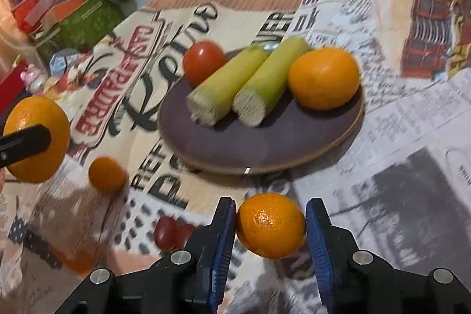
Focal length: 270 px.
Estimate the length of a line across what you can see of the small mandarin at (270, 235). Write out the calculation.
Actual span ≈ 3.0 cm
Edges: (270, 192), (270, 259)
Apparent span = 259 - 192 = 67 px
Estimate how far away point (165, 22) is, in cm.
43.4
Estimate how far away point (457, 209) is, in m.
0.152
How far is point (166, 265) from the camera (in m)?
0.072
